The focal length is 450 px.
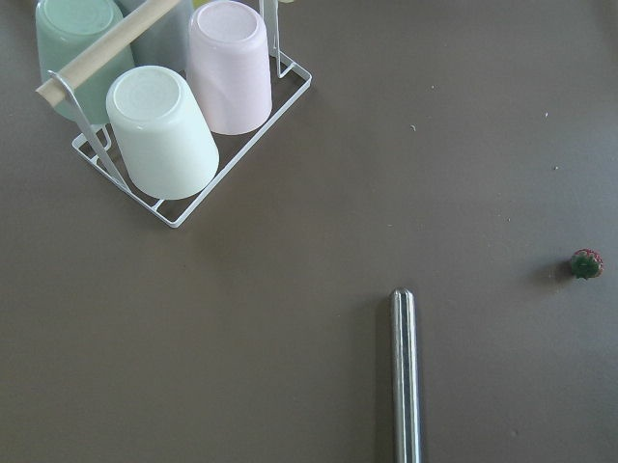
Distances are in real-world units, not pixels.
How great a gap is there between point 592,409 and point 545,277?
139mm

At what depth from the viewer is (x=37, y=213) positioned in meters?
0.429

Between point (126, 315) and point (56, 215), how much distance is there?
0.396 ft

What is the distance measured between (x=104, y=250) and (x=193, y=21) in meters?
0.227

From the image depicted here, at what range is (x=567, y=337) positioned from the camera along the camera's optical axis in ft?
1.544

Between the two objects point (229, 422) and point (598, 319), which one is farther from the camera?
point (598, 319)

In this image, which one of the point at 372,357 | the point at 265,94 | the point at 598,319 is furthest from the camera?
the point at 598,319

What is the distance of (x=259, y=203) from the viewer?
0.464 metres

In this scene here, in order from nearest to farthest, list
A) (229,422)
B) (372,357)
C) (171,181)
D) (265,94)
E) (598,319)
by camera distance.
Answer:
(171,181)
(265,94)
(229,422)
(372,357)
(598,319)

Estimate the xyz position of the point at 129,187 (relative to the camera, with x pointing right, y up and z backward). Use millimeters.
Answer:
(-179, 46, -447)

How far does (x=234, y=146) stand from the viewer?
476mm

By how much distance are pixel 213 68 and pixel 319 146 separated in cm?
18.0

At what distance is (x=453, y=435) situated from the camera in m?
0.425

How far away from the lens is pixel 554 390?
45.2 centimetres

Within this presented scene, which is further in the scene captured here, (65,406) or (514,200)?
(514,200)

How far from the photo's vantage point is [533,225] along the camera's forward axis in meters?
0.503

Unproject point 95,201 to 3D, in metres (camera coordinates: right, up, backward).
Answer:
(-0.210, 0.032, -0.440)

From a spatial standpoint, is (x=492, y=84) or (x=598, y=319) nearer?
(x=598, y=319)

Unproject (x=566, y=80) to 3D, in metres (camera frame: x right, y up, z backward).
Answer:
(0.327, 0.196, -0.570)

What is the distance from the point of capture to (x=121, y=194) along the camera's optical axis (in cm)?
44.6

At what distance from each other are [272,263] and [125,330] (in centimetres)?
14.9

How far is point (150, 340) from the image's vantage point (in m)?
0.411

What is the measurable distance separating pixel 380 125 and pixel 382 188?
77 millimetres
